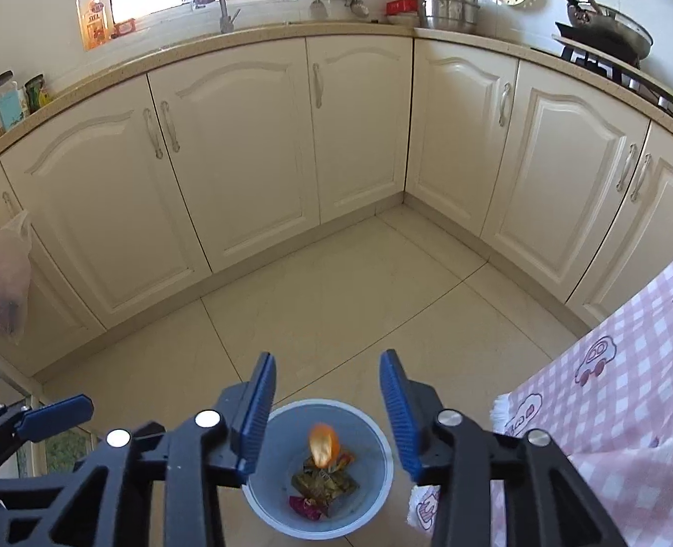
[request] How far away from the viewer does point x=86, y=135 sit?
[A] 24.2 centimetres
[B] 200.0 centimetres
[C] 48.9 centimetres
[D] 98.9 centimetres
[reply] C
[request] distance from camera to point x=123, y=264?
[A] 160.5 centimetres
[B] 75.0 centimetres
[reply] B
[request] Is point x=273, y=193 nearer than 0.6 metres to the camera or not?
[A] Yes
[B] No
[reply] B
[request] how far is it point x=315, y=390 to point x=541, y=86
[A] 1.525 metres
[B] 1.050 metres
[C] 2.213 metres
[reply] B
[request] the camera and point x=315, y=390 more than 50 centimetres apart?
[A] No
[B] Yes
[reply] B
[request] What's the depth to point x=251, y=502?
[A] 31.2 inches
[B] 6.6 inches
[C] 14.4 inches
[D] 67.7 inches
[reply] C
